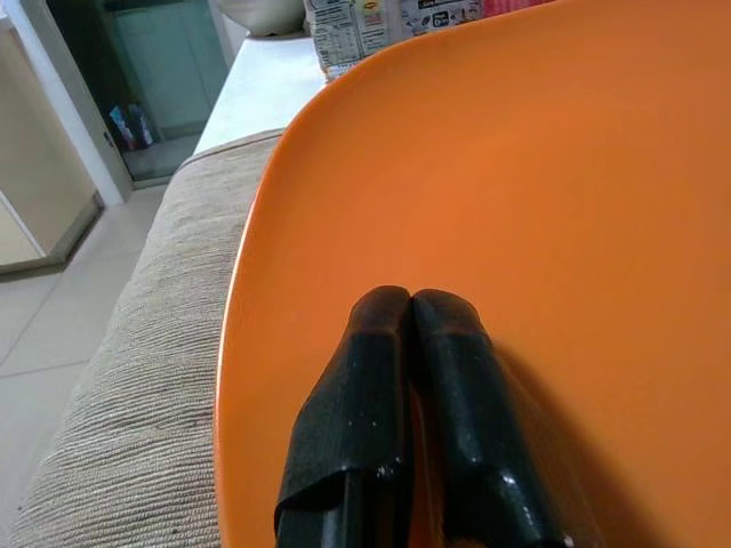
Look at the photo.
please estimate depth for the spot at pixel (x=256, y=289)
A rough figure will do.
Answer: The spot at pixel (x=256, y=289) sits about 13 cm away.
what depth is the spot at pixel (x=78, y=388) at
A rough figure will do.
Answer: Estimated at 14 cm.
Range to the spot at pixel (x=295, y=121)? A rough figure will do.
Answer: Around 16 cm.
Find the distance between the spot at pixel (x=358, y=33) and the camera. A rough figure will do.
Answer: About 36 cm from the camera.
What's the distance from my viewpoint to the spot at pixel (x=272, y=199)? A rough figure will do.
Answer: About 15 cm from the camera.
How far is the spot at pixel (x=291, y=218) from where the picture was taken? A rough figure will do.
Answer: Maybe 15 cm.
